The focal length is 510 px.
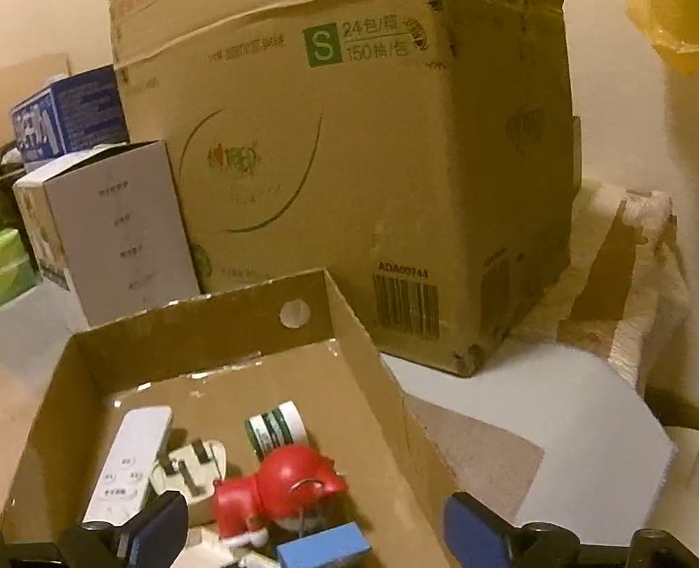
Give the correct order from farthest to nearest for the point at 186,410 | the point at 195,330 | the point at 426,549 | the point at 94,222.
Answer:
the point at 94,222 > the point at 195,330 > the point at 186,410 > the point at 426,549

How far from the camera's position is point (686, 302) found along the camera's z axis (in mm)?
490

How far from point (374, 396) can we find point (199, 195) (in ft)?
0.899

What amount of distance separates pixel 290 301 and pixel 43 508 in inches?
9.57

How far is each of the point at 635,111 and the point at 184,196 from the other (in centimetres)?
71.5

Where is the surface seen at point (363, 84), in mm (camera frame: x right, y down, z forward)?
(11, -129, 314)

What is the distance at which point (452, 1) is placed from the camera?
0.895ft

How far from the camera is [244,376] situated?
0.395m

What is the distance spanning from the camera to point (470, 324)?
350 millimetres

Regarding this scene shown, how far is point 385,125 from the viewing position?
0.318 metres

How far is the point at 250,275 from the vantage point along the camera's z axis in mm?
482

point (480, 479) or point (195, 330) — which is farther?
point (195, 330)

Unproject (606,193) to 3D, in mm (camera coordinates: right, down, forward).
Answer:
(410, -159, 749)

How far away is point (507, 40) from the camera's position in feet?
1.096

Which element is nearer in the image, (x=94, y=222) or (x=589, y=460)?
(x=589, y=460)

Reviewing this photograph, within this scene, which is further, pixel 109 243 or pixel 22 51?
pixel 22 51

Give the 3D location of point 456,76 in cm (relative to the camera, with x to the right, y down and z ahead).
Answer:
(6.4, -12.7, 28.8)

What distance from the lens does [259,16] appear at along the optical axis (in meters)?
0.339

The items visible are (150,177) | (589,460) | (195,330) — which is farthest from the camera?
(150,177)

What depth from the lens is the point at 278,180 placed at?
0.401m

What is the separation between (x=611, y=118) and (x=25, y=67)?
190.4 centimetres

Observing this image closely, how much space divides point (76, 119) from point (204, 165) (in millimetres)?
212

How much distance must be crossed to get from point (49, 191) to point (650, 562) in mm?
479
